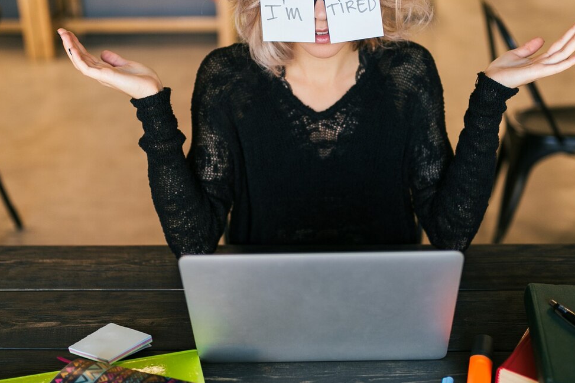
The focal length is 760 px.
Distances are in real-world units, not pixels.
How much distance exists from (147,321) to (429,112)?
67cm

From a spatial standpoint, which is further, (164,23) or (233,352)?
(164,23)

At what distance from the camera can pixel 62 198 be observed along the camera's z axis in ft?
9.72

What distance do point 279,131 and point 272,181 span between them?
101 millimetres

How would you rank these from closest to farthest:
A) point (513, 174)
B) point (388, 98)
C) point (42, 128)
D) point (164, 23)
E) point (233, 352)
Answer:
point (233, 352)
point (388, 98)
point (513, 174)
point (42, 128)
point (164, 23)

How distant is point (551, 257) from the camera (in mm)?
1243

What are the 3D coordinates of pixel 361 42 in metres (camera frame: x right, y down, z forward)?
(0.15, -0.29, 1.49)

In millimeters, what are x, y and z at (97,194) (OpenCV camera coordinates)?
(-736, 11, 2983)

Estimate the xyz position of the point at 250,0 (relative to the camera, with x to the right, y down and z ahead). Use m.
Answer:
(-0.07, -0.34, 1.36)

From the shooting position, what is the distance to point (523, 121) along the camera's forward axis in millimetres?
2412

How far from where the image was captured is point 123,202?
292 cm

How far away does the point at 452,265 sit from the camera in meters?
0.86

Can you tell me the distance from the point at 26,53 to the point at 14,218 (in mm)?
2373

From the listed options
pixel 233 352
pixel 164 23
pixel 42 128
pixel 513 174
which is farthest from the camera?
pixel 164 23

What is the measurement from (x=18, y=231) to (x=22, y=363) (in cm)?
182

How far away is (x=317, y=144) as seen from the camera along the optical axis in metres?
1.46

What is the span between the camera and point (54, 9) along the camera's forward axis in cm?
495

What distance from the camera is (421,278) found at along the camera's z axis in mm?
871

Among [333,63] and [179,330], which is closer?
[179,330]

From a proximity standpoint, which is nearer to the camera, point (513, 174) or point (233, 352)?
point (233, 352)

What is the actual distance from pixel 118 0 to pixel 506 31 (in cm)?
350

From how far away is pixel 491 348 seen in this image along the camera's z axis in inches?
39.1

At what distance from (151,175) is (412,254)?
0.58 metres
